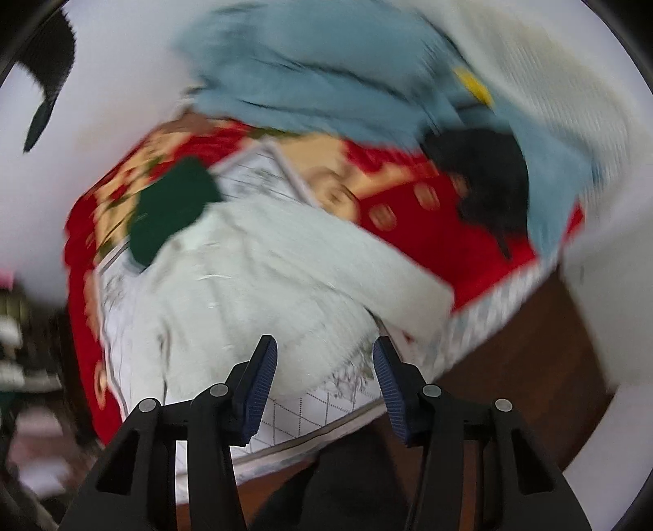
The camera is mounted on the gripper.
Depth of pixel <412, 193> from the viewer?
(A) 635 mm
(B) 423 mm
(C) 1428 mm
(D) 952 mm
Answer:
A
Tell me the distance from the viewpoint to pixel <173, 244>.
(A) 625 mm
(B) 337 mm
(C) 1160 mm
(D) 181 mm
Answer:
A
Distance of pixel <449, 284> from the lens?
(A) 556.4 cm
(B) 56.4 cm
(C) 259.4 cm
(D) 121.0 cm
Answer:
B
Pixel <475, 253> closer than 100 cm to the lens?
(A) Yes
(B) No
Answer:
A
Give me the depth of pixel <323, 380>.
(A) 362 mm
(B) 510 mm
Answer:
B
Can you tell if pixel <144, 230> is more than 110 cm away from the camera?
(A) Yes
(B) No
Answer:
B
